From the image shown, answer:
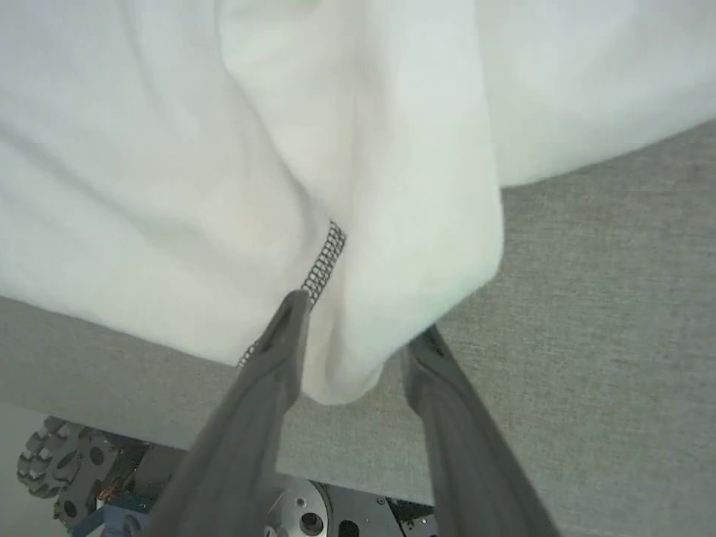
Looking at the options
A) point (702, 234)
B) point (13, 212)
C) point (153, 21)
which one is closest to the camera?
point (702, 234)

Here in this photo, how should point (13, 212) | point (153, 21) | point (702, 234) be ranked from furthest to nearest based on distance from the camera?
point (13, 212) → point (153, 21) → point (702, 234)

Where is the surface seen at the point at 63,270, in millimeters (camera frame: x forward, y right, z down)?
(170, -144, 1)

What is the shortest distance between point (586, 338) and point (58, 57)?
0.246 m

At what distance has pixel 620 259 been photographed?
0.118 m

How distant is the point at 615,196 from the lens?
0.118 metres

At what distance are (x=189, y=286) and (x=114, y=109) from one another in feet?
0.278

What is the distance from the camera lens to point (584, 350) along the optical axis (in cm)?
12.1

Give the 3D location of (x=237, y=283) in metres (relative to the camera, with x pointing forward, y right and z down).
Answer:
(0.156, -0.052, 0.006)

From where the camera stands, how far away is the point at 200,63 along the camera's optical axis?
0.465 ft

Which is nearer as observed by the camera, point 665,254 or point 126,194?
point 665,254

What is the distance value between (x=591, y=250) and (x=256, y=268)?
0.119 metres

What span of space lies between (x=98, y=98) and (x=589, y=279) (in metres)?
0.208

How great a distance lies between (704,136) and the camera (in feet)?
0.371

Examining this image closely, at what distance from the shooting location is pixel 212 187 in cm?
14.9

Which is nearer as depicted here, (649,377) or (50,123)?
(649,377)

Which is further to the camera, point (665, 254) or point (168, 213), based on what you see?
point (168, 213)

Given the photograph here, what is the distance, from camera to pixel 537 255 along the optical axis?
124 mm

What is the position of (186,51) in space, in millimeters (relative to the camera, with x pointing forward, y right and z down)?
(142, -69, -88)

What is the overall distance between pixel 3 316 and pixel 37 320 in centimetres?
2.7

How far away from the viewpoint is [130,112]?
0.152m

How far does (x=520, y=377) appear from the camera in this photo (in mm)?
126

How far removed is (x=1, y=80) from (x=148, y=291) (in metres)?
0.129
